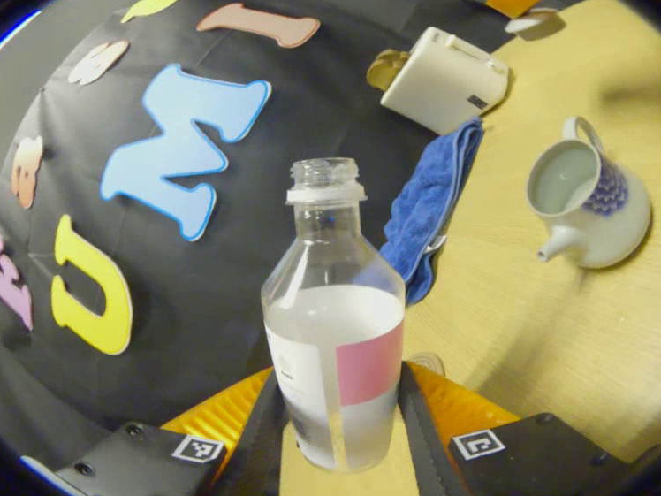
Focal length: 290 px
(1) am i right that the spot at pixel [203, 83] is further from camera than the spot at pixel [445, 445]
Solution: Yes
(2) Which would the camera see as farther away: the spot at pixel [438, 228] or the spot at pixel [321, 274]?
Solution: The spot at pixel [438, 228]
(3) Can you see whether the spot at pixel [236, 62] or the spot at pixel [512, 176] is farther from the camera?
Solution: The spot at pixel [236, 62]
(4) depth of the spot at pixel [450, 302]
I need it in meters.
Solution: 0.319 m
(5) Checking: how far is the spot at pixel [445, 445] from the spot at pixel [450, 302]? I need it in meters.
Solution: 0.278 m
